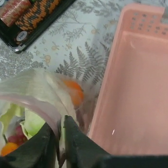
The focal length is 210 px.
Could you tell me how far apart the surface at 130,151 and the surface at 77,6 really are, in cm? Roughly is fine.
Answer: 31 cm
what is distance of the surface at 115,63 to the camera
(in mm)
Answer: 420 mm
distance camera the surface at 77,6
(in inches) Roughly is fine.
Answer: 18 in
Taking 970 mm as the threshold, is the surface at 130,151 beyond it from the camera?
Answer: no
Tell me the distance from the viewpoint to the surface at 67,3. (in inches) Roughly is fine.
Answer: 16 in
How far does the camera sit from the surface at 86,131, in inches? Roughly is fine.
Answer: 4 in
